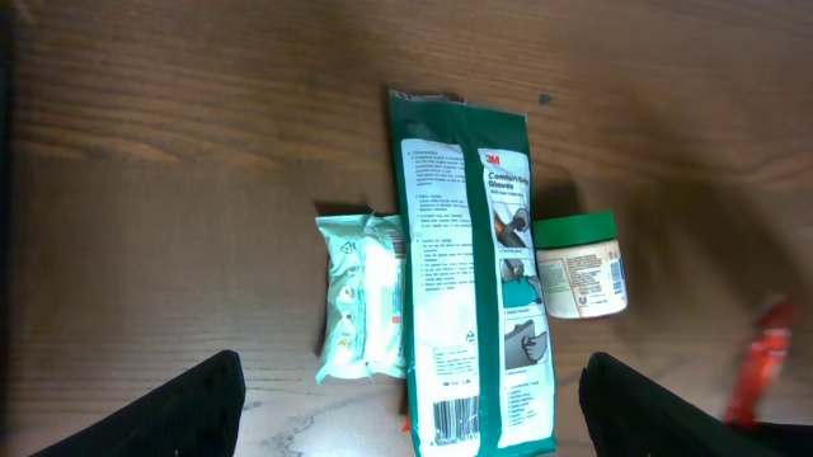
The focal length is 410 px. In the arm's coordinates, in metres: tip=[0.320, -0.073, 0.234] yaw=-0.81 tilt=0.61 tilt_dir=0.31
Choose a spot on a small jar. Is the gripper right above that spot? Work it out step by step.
Small jar: pixel (579, 265)
Where the gripper would land: (319, 297)
Error right in the image ~ 0.195 m
Error up in the image ~ 0.025 m
Image right, in the arm's axes = (cos(yaw), sin(yaw)) = (cos(-0.81), sin(-0.81)) = (0.689, -0.724)
Image up, in the arm's axes = (-sin(yaw), cos(yaw)) = (0.724, 0.689)
Move = error right * image right + error up * image up = 0.195 * (0.689, -0.724) + 0.025 * (0.724, 0.689) = (0.152, -0.124) m
Target = tip + move = (0.320, -0.073) + (0.152, -0.124) = (0.472, -0.197) m
Distance to move = sqrt(0.152**2 + (-0.124)**2) = 0.196 m
Lined up (within 0.02 m)? 0.196 >= 0.02, so no
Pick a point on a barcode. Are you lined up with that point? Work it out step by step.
Barcode: pixel (455, 413)
Where the gripper would land: (319, 297)
Error right in the image ~ 0.092 m
Error up in the image ~ -0.079 m
Image right, in the arm's axes = (cos(yaw), sin(yaw)) = (cos(-0.81), sin(-0.81)) = (0.689, -0.724)
Image up, in the arm's axes = (-sin(yaw), cos(yaw)) = (0.724, 0.689)
Move = error right * image right + error up * image up = 0.092 * (0.689, -0.724) + (-0.079) * (0.724, 0.689) = (0.006, -0.121) m
Target = tip + move = (0.320, -0.073) + (0.006, -0.121) = (0.326, -0.194) m
Distance to move = sqrt(0.006**2 + (-0.121)**2) = 0.121 m
Lined up (within 0.02 m)? 0.121 >= 0.02, so no
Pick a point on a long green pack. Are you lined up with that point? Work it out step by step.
Long green pack: pixel (480, 380)
Where the gripper would land: (319, 297)
Error right in the image ~ 0.112 m
Error up in the image ~ -0.057 m
Image right, in the arm's axes = (cos(yaw), sin(yaw)) = (cos(-0.81), sin(-0.81)) = (0.689, -0.724)
Image up, in the arm's axes = (-sin(yaw), cos(yaw)) = (0.724, 0.689)
Move = error right * image right + error up * image up = 0.112 * (0.689, -0.724) + (-0.057) * (0.724, 0.689) = (0.036, -0.120) m
Target = tip + move = (0.320, -0.073) + (0.036, -0.120) = (0.356, -0.193) m
Distance to move = sqrt(0.036**2 + (-0.120)**2) = 0.125 m
Lined up (within 0.02 m)? 0.125 >= 0.02, so no
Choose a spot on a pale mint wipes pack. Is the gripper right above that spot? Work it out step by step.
Pale mint wipes pack: pixel (362, 351)
Where the gripper would land: (319, 297)
Error right in the image ~ 0.030 m
Error up in the image ~ -0.037 m
Image right, in the arm's axes = (cos(yaw), sin(yaw)) = (cos(-0.81), sin(-0.81)) = (0.689, -0.724)
Image up, in the arm's axes = (-sin(yaw), cos(yaw)) = (0.724, 0.689)
Move = error right * image right + error up * image up = 0.030 * (0.689, -0.724) + (-0.037) * (0.724, 0.689) = (-0.006, -0.047) m
Target = tip + move = (0.320, -0.073) + (-0.006, -0.047) = (0.314, -0.120) m
Distance to move = sqrt((-0.006)**2 + (-0.047)**2) = 0.047 m
Lined up (within 0.02 m)? 0.047 >= 0.02, so no
